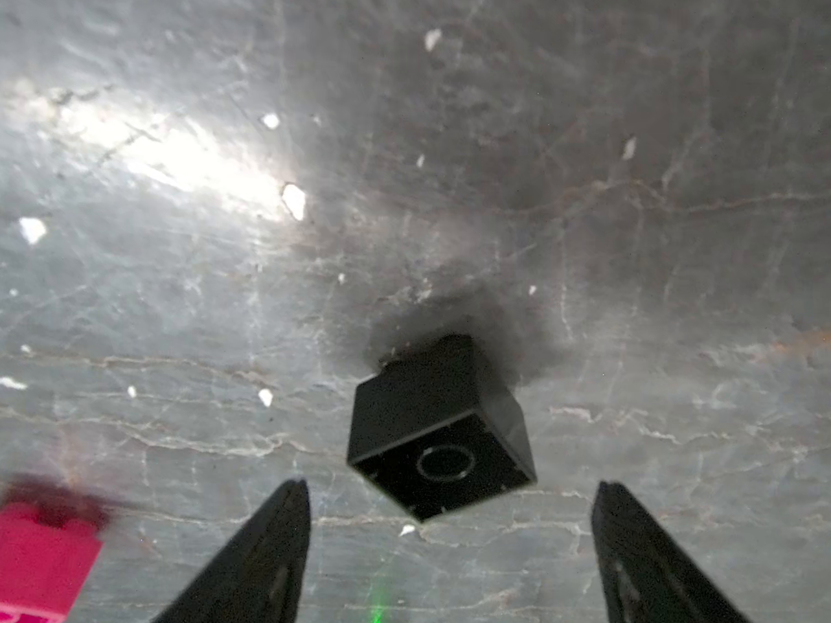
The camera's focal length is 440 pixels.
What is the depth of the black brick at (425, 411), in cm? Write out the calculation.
Actual size: about 3.8 cm
Opposite edges: (405, 352), (459, 508)
Size in pixels = sqrt((459 - 405)^2 + (508 - 352)^2) = 165 px
Distance = focal length * actual size / size in pixels = 440 * 3.8 / 165 = 10.1 cm
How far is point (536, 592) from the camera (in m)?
0.204
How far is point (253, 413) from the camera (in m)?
0.120
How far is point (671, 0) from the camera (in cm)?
7.1
